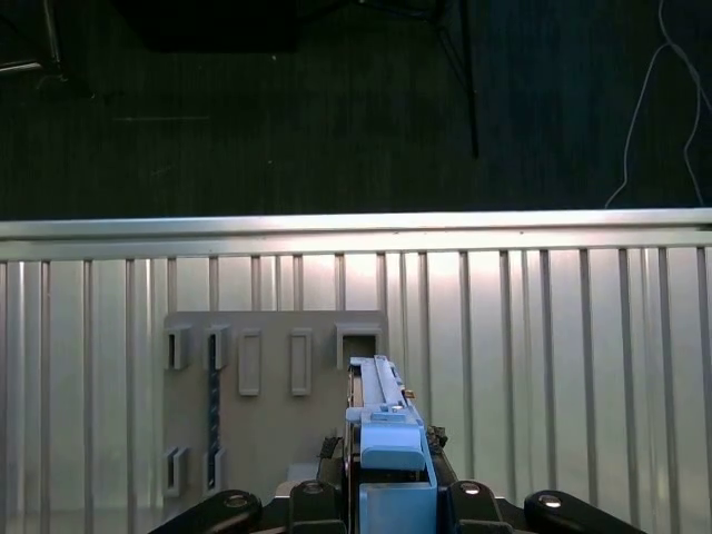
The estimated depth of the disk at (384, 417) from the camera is 15.2 centimeters.
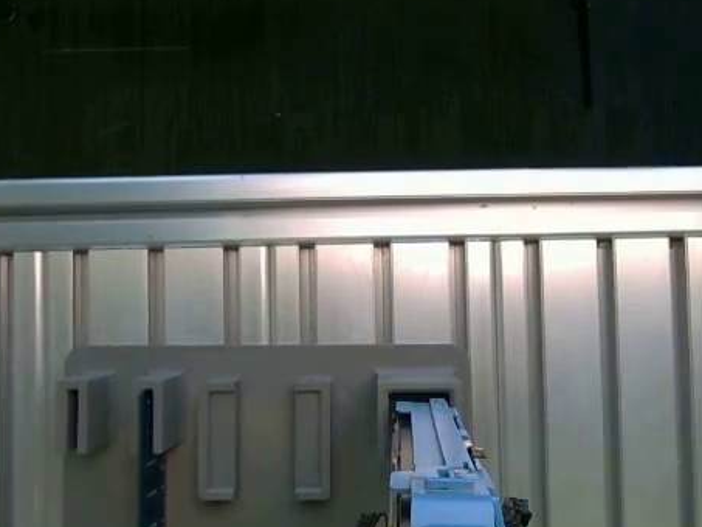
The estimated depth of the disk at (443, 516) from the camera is 12.6 centimeters.
